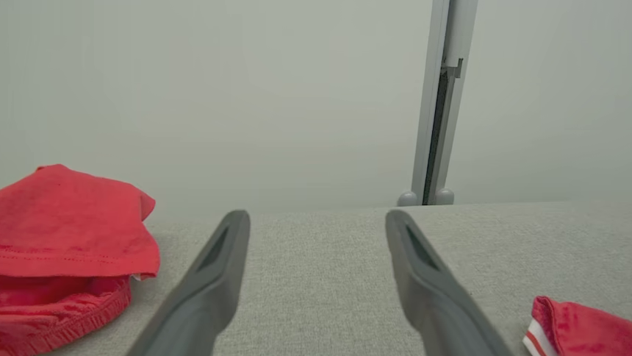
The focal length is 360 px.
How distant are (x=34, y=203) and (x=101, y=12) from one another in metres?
0.46

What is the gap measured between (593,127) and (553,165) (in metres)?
0.11

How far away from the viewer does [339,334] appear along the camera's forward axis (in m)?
0.24

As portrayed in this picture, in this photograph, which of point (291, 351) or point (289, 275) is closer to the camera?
point (291, 351)

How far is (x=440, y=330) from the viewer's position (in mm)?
67

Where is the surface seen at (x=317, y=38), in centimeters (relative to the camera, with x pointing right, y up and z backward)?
(0.4, 23.6, -61.8)

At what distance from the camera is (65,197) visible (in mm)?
262

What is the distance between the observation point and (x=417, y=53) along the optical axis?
637 mm

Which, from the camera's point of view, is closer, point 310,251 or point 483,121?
point 310,251

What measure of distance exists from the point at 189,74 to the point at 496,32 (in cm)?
54.6

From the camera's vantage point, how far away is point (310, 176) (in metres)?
0.71

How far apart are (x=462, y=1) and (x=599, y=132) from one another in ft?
1.34

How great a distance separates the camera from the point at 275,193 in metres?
0.72

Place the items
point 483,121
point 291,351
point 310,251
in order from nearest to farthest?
point 291,351
point 310,251
point 483,121

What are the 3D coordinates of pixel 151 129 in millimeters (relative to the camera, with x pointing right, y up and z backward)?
(-295, 86, -659)

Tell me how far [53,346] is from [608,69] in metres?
0.91

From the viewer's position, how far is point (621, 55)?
0.66 meters

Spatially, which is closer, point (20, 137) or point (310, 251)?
point (310, 251)

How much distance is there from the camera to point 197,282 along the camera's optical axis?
3.14 inches

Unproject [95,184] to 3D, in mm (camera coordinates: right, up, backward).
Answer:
(-176, -6, -291)

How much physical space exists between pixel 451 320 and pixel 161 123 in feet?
2.21

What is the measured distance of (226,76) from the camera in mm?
632

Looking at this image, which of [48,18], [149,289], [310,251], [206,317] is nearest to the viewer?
[206,317]
